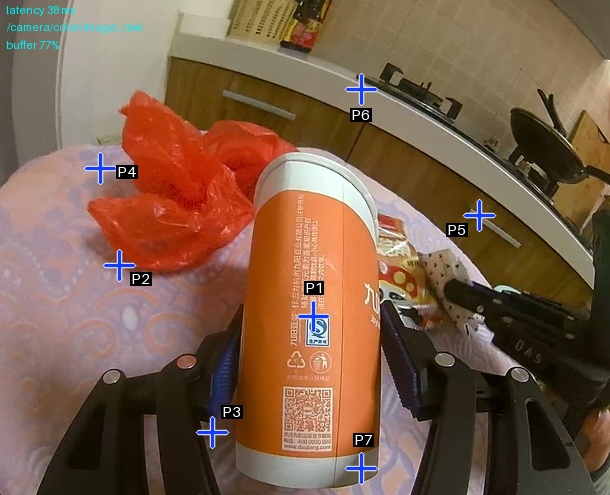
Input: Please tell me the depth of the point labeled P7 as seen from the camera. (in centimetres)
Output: 6.3
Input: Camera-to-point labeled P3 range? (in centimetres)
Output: 10.2
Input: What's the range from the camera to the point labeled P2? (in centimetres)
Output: 14.2
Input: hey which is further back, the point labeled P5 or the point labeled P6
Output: point labeled P5
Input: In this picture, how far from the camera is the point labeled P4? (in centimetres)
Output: 18.4
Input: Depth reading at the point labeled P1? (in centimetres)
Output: 8.4
